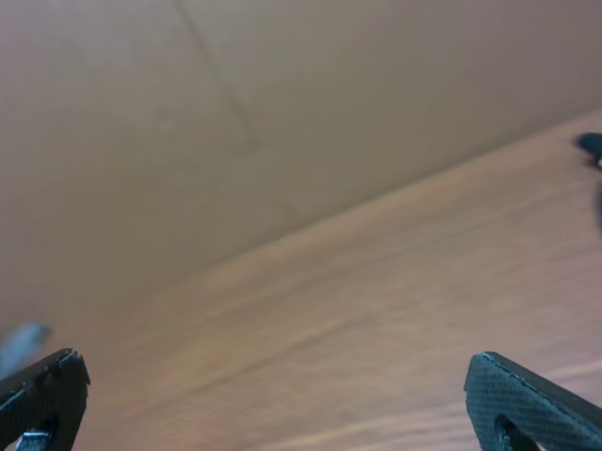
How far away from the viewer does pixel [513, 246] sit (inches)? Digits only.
15.9

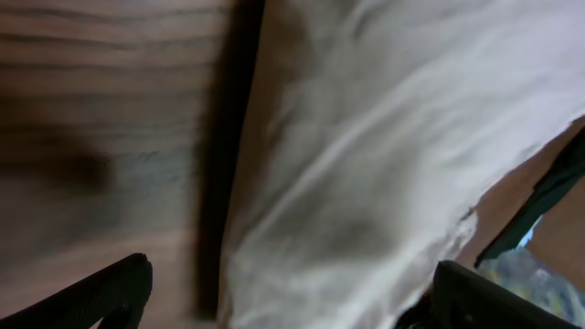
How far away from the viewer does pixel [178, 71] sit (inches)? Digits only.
3.6

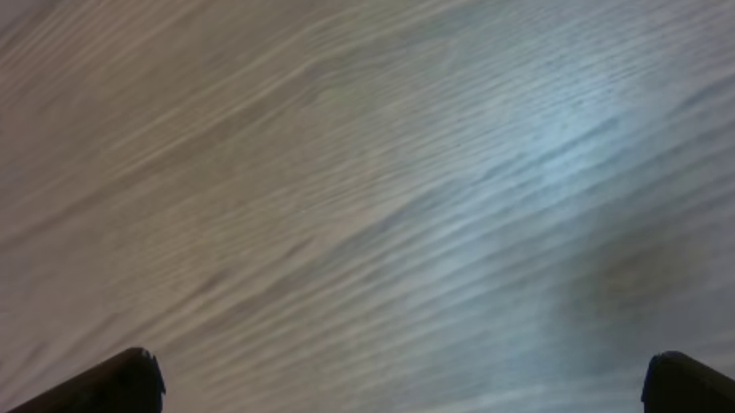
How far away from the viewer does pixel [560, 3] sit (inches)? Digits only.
10.6

